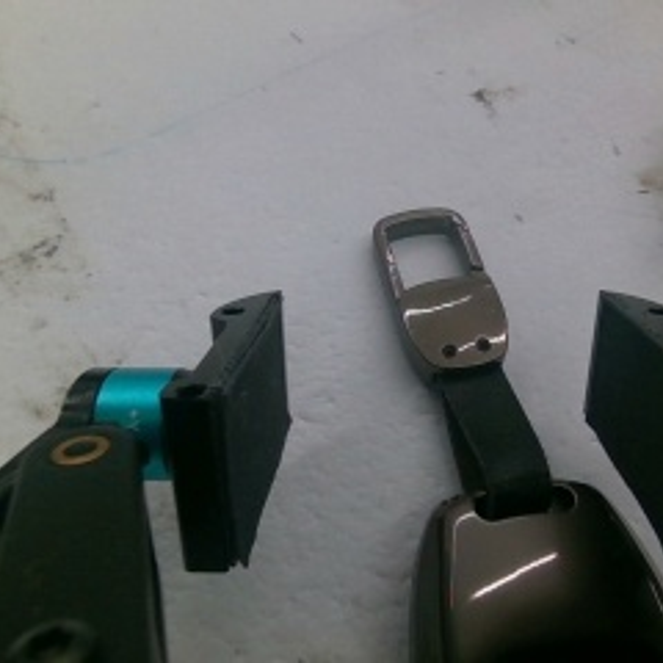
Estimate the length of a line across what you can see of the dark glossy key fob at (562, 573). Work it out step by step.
Actual size ≈ 3.2 cm
Edges: (418, 573), (653, 573)
Apparent size = 653 − 418 = 235 px
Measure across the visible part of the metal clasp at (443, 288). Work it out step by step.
Actual size ≈ 2.0 cm
Edges: (400, 305), (485, 273)
Apparent size = √((485 − 400)² + (305 − 273)²) = 91 px
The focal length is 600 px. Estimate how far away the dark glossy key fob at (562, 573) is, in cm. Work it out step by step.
Distance = focal length × actual size ÷ apparent size = 600 × 3.2 ÷ 235 = 8.2 cm
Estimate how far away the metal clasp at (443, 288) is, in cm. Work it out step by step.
Distance = focal length × actual size ÷ apparent size = 600 × 2.0 ÷ 91 = 13.2 cm
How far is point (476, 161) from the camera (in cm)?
15.3
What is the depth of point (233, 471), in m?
0.072
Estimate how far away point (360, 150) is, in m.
0.153
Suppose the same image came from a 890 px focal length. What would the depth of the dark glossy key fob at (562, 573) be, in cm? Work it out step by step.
Distance = focal length × actual size ÷ apparent size = 890 × 3.2 ÷ 235 = 12.1 cm
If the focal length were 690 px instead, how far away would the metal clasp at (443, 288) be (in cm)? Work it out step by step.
Distance = focal length × actual size ÷ apparent size = 690 × 2.0 ÷ 91 = 15.2 cm
